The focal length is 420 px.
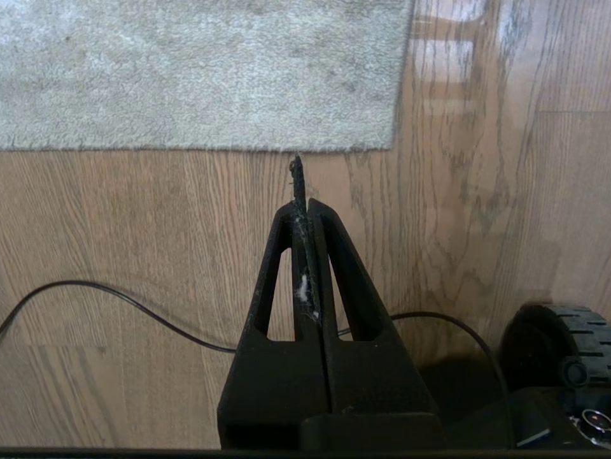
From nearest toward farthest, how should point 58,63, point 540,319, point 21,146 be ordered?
point 58,63, point 21,146, point 540,319

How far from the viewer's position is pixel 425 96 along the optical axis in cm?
44.6

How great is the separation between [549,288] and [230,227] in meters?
0.409

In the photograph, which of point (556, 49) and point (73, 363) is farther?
point (73, 363)

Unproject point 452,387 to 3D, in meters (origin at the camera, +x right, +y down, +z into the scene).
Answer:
(0.183, 0.198, 0.531)

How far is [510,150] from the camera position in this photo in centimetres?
47.4

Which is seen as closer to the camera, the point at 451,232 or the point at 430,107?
the point at 430,107

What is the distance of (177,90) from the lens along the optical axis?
0.415 metres

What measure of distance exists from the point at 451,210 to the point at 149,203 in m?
0.353

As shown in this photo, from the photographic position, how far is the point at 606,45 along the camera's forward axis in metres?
0.436

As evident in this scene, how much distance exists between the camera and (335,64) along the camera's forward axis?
16.00 inches

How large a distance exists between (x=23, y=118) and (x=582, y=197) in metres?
0.627

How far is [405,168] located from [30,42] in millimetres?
411

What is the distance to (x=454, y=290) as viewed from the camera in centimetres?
54.3

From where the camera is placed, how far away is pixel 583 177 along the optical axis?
490 mm

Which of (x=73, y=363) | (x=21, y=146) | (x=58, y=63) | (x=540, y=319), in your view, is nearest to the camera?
(x=58, y=63)

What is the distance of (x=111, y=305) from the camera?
52.4 centimetres

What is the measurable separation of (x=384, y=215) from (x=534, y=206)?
17.2cm

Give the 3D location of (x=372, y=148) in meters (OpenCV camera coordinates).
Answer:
(0.070, -0.086, 0.450)

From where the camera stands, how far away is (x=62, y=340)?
0.545m

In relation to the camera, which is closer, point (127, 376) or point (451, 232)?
point (451, 232)

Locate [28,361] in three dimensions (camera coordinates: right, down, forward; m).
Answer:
(-0.399, 0.191, 0.559)
